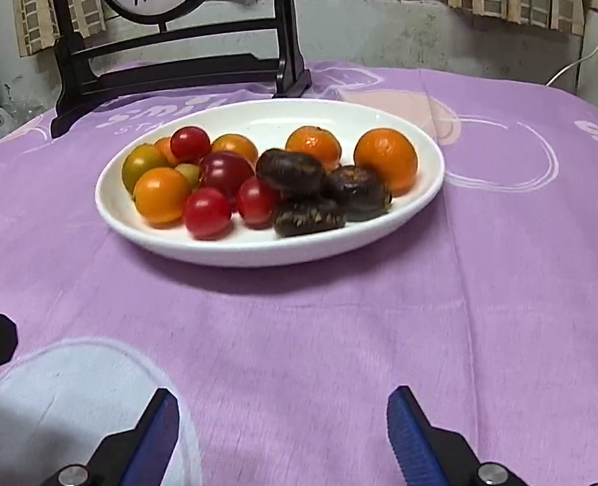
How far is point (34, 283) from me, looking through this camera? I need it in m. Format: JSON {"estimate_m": 0.236}
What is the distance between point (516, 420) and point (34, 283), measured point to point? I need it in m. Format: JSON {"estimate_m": 0.295}
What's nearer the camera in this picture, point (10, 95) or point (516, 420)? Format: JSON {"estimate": "point (516, 420)"}
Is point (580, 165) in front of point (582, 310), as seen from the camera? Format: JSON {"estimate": false}
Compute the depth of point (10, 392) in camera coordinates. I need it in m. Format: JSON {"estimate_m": 0.167}
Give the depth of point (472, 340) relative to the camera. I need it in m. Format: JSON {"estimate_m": 0.182}
